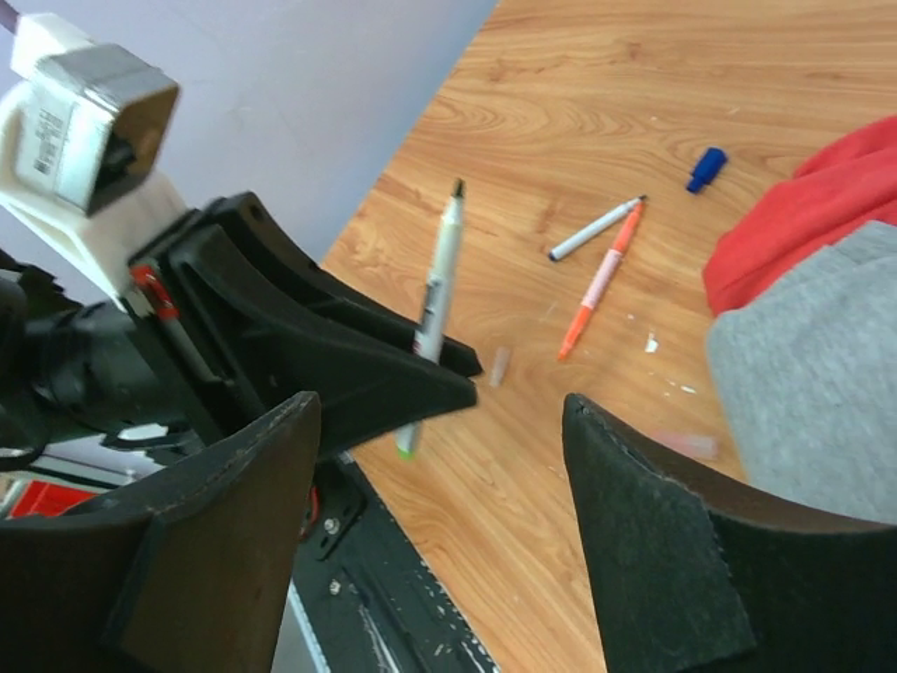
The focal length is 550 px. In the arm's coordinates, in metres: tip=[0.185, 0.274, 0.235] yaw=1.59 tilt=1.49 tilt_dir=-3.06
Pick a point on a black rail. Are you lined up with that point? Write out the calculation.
Black rail: pixel (379, 589)
Where the gripper would land if lowered straight down: (693, 554)
Error right in the image ≈ -0.243 m
Error up in the image ≈ 0.010 m (measured in the arm's xy plane; from this camera angle, the point appears below the landing spot)
Image right, in the arm's axes = (cos(yaw), sin(yaw)) = (cos(1.59), sin(1.59)) = (-0.019, 1.000)
Image up, in the arm's axes = (-sin(yaw), cos(yaw)) = (-1.000, -0.019)
Move = error right * image right + error up * image up = -0.243 * (-0.019, 1.000) + 0.010 * (-1.000, -0.019) = (-0.005, -0.243) m
Goal = tip + move = (0.185, 0.274) + (-0.005, -0.243) = (0.180, 0.031) m
Length of the move = sqrt((-0.005)^2 + (-0.243)^2) = 0.243 m
Lined up (within 0.02 m)? 0.243 >= 0.02, so no
